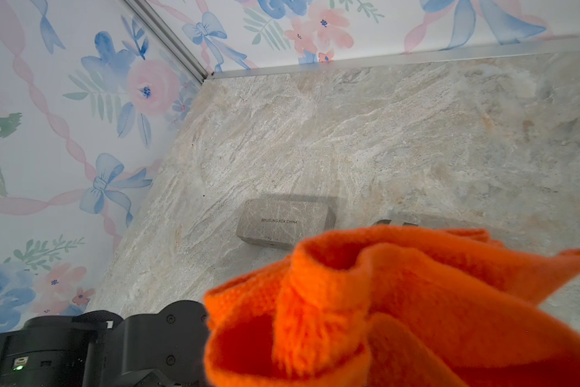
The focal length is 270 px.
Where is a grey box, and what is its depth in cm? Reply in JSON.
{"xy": [276, 222], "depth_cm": 42.2}
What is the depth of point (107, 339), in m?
0.192
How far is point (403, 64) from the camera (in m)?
0.465
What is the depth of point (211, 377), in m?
0.070
